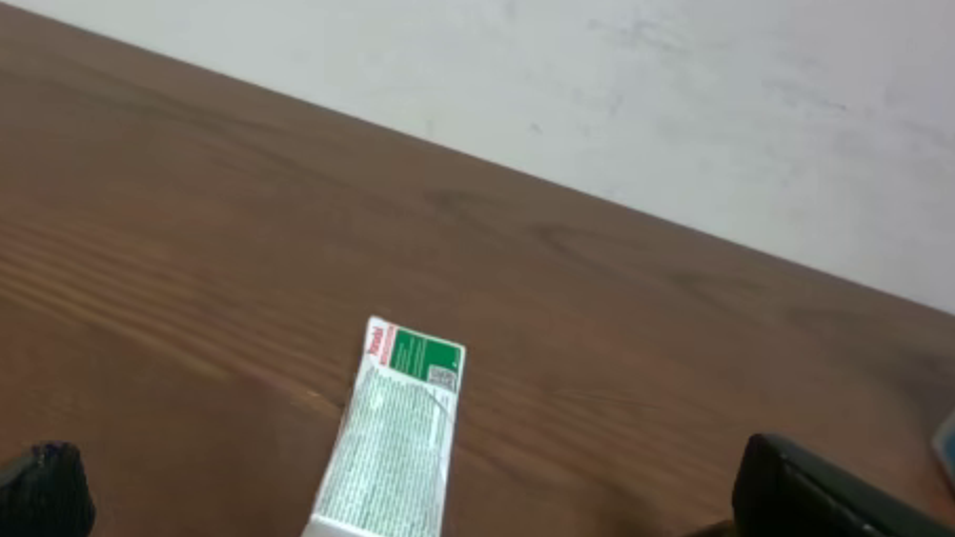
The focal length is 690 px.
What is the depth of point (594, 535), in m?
0.305
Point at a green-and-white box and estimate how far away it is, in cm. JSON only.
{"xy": [375, 525], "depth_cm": 25.0}
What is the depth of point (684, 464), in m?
0.359
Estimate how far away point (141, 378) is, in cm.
31.4
